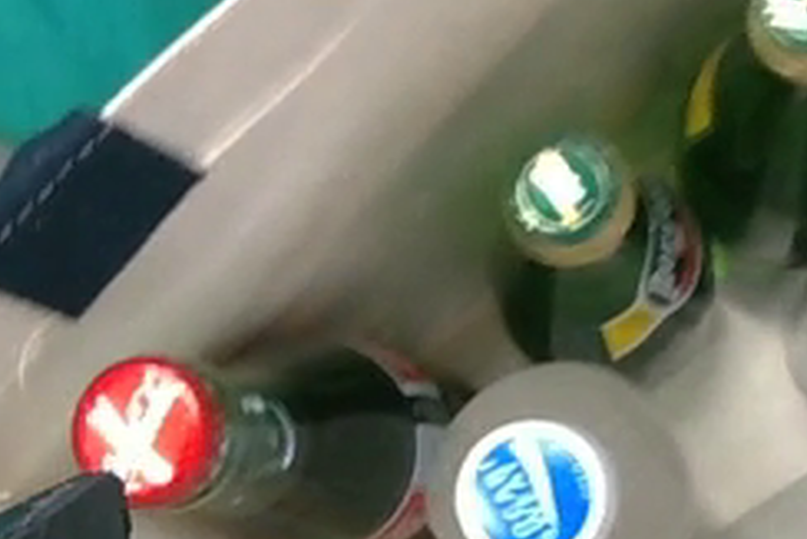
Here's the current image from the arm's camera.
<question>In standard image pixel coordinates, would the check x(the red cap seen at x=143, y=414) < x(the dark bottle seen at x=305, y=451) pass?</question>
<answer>Yes</answer>
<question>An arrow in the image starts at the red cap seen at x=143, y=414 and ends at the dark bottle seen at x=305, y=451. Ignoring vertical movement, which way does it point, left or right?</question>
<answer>Right</answer>
